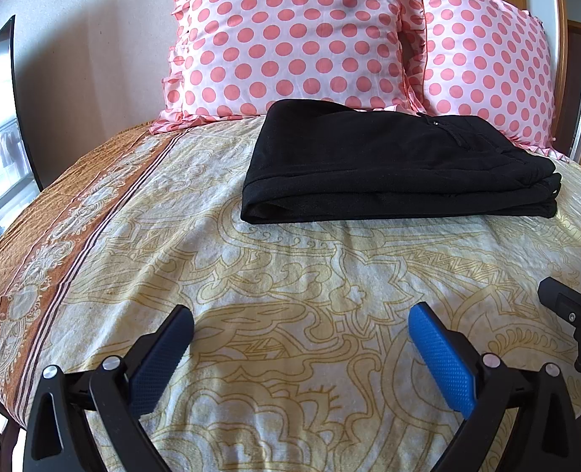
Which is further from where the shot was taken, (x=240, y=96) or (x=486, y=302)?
(x=240, y=96)

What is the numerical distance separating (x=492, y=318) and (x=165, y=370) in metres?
0.158

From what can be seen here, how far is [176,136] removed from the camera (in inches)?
14.09

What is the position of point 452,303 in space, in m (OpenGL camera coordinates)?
(0.087, -0.037, -0.117)

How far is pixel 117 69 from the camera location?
1.441ft

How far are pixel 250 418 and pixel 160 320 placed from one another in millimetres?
70

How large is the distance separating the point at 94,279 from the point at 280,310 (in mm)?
133

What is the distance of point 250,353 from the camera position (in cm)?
10.6

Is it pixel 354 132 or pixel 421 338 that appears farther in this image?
pixel 354 132

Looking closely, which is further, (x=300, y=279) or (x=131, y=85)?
(x=131, y=85)

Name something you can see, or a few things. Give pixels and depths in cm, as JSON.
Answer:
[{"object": "yellow patterned bedspread", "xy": [303, 268], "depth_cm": 14.6}]

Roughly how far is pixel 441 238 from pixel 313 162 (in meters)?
0.116

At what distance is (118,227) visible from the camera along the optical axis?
0.185 m

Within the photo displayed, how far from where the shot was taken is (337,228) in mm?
172

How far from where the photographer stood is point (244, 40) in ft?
1.125

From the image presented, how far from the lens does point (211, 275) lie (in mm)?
144

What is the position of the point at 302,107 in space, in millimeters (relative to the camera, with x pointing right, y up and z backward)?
(14, 164, -301)

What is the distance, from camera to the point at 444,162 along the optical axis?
8.05 inches
